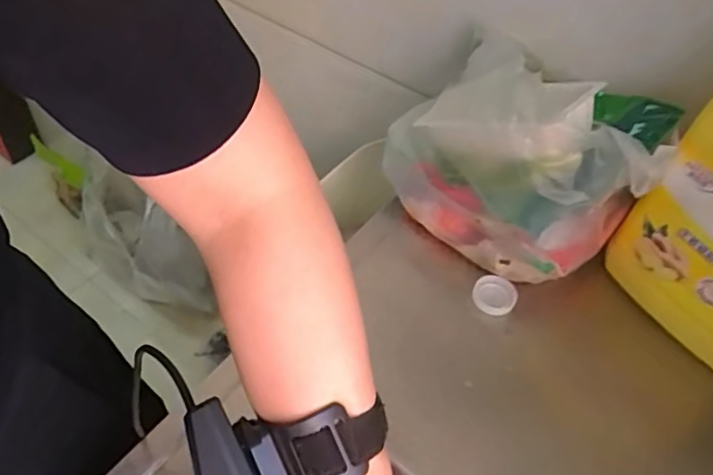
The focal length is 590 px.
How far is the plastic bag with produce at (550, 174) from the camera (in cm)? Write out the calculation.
Edge pixels: (399, 117), (598, 253)
Physical span ≈ 22.7 cm
Span in the image = √((598 − 399)² + (253 − 117)²) = 241 px
Distance = focal length × physical span / span in the image = 590 × 22.7 / 241 = 55.6 cm
